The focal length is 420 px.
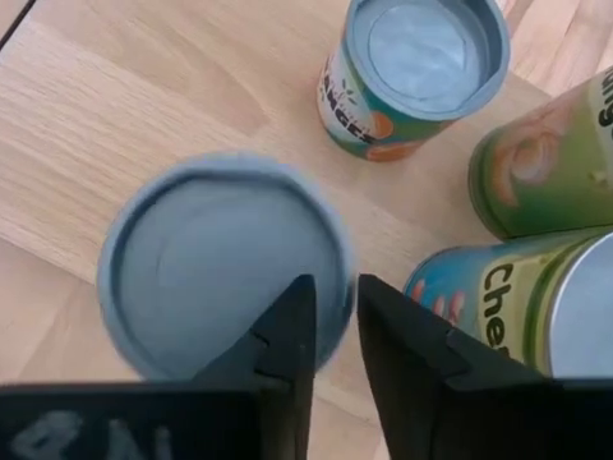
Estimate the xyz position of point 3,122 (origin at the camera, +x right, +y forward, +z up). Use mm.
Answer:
(-133, 178, 47)

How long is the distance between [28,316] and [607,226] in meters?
0.263

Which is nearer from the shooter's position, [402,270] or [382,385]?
[382,385]

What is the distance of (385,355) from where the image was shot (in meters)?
0.088

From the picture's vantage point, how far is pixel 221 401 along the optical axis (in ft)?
0.114

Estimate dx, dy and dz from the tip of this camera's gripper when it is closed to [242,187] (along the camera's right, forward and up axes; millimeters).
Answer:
(-26, 3, 30)

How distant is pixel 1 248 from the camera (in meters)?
0.212

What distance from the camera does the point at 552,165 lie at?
16.3 centimetres

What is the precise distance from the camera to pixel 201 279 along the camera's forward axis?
109 mm

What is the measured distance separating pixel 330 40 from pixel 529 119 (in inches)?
4.00

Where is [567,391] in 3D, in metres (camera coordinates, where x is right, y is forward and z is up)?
(0.024, 0.039, -0.015)

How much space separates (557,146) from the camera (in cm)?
15.9

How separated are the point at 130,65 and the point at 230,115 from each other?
0.168 ft

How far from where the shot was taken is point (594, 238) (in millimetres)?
116

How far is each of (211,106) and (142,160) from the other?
41 millimetres

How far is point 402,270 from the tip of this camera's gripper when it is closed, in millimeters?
102

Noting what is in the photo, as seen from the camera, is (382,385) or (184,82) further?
(184,82)

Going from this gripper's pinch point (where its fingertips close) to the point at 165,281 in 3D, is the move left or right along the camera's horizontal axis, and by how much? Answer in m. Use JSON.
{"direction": "left", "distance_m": 0.045}

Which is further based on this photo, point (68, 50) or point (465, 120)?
point (465, 120)

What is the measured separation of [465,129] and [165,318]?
180 mm

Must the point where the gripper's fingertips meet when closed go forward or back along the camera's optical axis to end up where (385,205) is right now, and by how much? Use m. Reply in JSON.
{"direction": "forward", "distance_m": 0.096}

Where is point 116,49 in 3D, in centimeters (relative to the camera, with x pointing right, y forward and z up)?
(-8.8, 19.2, 8.4)

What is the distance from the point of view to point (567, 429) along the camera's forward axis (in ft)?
0.127

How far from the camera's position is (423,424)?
0.228ft

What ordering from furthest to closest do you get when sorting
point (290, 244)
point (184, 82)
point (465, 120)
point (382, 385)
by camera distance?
1. point (465, 120)
2. point (184, 82)
3. point (290, 244)
4. point (382, 385)

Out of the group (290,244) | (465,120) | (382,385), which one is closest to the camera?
(382,385)

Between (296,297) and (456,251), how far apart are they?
0.407 ft
